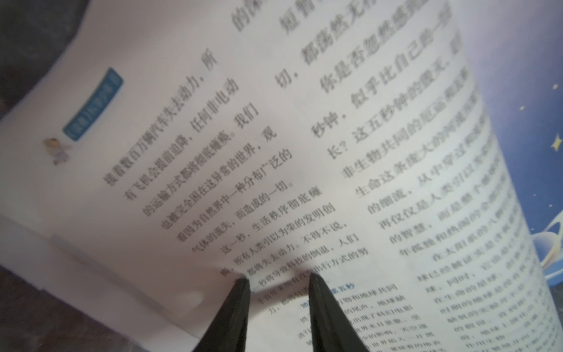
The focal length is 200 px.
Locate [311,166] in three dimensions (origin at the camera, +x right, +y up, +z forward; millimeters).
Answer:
(11, 3, 68)

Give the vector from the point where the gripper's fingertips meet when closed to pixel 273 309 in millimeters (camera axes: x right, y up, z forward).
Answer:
(-3, -12, 1)

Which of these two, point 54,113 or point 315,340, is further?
point 315,340

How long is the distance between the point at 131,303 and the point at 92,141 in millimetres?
66

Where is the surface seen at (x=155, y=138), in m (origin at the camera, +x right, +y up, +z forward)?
(-0.043, 0.012, 0.069)

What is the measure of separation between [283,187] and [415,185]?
4.6cm

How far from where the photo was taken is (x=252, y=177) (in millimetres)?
73

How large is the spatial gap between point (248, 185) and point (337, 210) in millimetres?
35

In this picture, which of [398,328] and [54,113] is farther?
[398,328]

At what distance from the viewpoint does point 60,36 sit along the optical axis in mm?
59

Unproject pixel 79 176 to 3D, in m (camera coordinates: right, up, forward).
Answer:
(-0.071, -0.001, 0.069)

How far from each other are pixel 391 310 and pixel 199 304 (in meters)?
0.089

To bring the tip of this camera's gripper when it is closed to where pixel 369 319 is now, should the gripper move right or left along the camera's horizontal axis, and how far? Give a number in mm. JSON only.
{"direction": "right", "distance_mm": 44}

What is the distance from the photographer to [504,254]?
0.083m

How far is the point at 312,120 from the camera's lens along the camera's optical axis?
0.205ft

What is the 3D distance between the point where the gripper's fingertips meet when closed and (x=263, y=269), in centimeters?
1.4

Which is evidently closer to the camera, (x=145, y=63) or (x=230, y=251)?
(x=145, y=63)

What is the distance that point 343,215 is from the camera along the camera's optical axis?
7.6 centimetres

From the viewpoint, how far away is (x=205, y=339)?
6.0cm

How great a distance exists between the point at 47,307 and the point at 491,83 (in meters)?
0.204

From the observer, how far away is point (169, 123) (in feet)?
0.220

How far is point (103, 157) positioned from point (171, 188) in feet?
0.079

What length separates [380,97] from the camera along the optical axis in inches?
2.36

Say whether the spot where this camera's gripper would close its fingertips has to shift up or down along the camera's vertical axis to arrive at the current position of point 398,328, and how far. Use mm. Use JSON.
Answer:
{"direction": "down", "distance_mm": 20}

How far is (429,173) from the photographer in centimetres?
6.8
